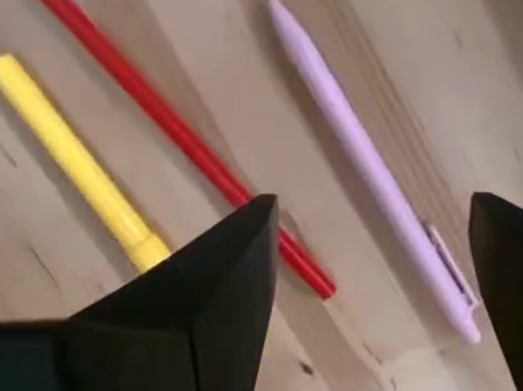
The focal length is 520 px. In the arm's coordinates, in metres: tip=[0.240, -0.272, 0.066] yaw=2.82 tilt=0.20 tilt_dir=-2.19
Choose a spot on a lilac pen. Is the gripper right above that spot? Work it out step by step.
Lilac pen: pixel (371, 166)
Going straight down, the gripper lands at: (350, 144)
Offset right in the image ≈ 0.007 m
Offset up in the image ≈ -0.008 m
Image right, in the arm's axes = (cos(yaw), sin(yaw)) = (cos(2.82), sin(2.82)) = (-0.949, 0.316)
Image up, in the arm's axes = (-sin(yaw), cos(yaw)) = (-0.316, -0.949)
Move = offset right × image right + offset up × image up = 0.007 × (-0.949, 0.316) + (-0.008) × (-0.316, -0.949) = (-0.004, 0.010) m
Goal = tip + move = (0.240, -0.272) + (-0.004, 0.010) = (0.236, -0.262) m
Distance to move = √((-0.004)² + 0.010²) = 0.011 m
Lined up (within 0.02 m)? 0.011 < 0.02, so yes
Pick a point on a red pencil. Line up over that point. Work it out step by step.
Red pencil: pixel (139, 94)
Going straight down, the gripper lands at: (350, 144)
Offset right in the image ≈ -0.071 m
Offset up in the image ≈ 0.018 m
Image right, in the arm's axes = (cos(yaw), sin(yaw)) = (cos(2.82), sin(2.82)) = (-0.949, 0.316)
Image up, in the arm's axes = (-sin(yaw), cos(yaw)) = (-0.316, -0.949)
Move = offset right × image right + offset up × image up = -0.071 × (-0.949, 0.316) + 0.018 × (-0.316, -0.949) = (0.062, -0.040) m
Goal = tip + move = (0.240, -0.272) + (0.062, -0.040) = (0.302, -0.312) m
Distance to move = √(0.062² + (-0.040)²) = 0.074 m
Lined up before moving (within 0.02 m)? 0.074 ≥ 0.02, so no
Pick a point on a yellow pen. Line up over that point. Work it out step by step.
Yellow pen: pixel (77, 166)
Going straight down, the gripper lands at: (350, 144)
Offset right in the image ≈ -0.092 m
Offset up in the image ≈ -0.005 m
Image right, in the arm's axes = (cos(yaw), sin(yaw)) = (cos(2.82), sin(2.82)) = (-0.949, 0.316)
Image up, in the arm's axes = (-sin(yaw), cos(yaw)) = (-0.316, -0.949)
Move = offset right × image right + offset up × image up = -0.092 × (-0.949, 0.316) + (-0.005) × (-0.316, -0.949) = (0.089, -0.024) m
Goal = tip + move = (0.240, -0.272) + (0.089, -0.024) = (0.329, -0.296) m
Distance to move = √(0.089² + (-0.024)²) = 0.092 m
Lined up before moving (within 0.02 m)? 0.092 ≥ 0.02, so no
